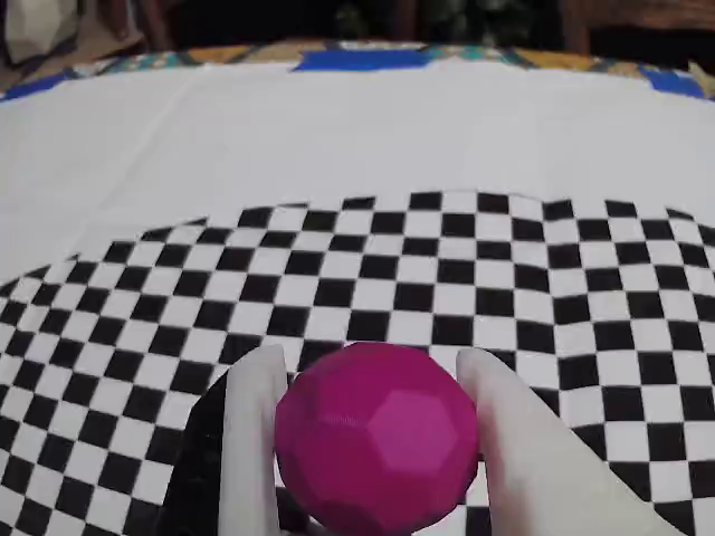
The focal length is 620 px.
[request] From the surface at (404,77), how far is the surface at (283,222)?
[reply] 20.4 centimeters
[request] Please identify which of the surface at (383,318) and the surface at (72,168) is nearest the camera.
[reply] the surface at (383,318)
[request] How far from the surface at (312,204) is the surface at (103,438)?
[reply] 19.2 centimeters
[request] How far does the surface at (103,438) lie from the point of view of this shot?
[reply] 24.5 centimeters
[request] From this vantage point, how far off is the surface at (404,77)?
[reply] 49.4 centimeters
[request] What's the range from the camera to the surface at (507,226)?
[reply] 34.8 centimeters
[request] Determine the distance from the surface at (383,318) to the surface at (72,168).
[reply] 30.3 centimeters
